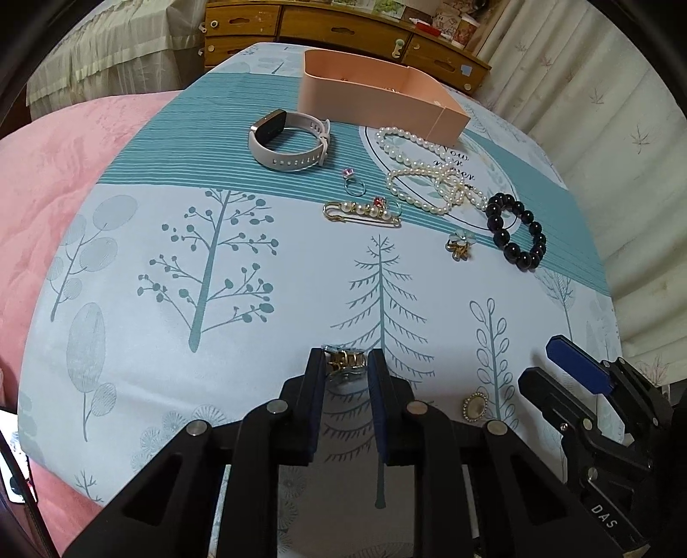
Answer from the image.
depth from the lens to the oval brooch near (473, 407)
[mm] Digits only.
137
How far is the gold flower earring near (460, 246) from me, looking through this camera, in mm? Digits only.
184
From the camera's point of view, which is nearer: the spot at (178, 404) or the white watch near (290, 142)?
spot at (178, 404)
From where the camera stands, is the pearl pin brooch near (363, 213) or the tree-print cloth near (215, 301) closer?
tree-print cloth
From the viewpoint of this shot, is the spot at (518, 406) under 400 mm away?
yes
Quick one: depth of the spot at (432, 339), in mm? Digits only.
149
